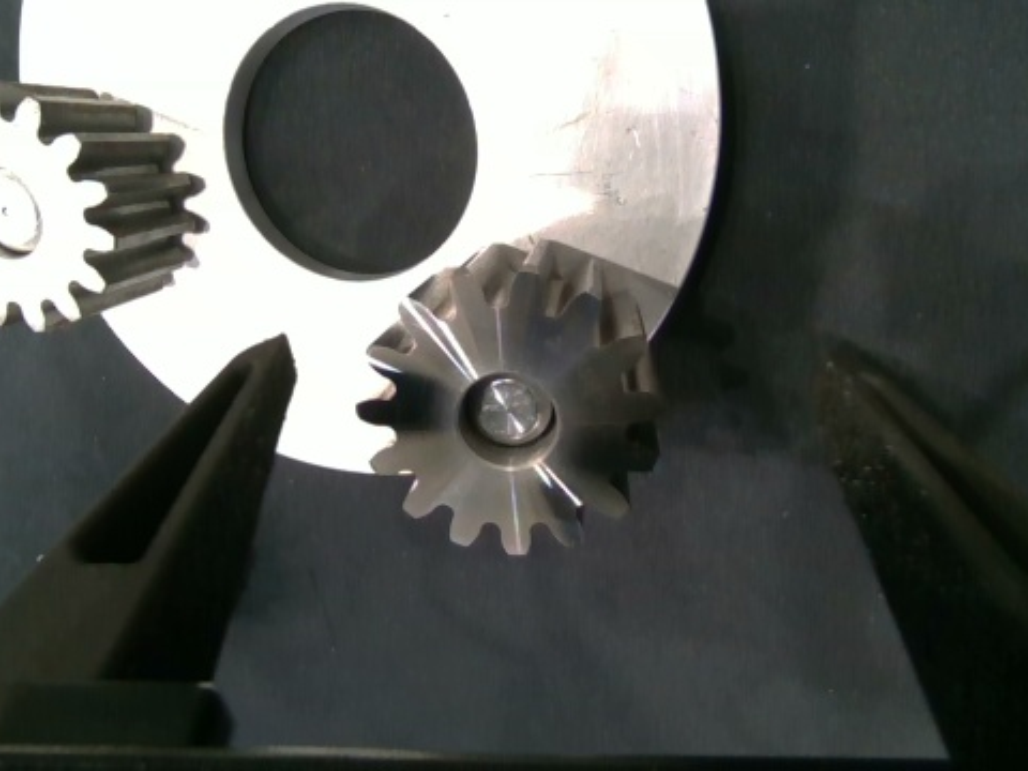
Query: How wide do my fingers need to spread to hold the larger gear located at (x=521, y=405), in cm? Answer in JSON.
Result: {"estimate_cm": 4}
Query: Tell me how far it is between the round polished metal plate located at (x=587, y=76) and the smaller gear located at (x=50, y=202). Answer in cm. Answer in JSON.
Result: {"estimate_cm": 9}
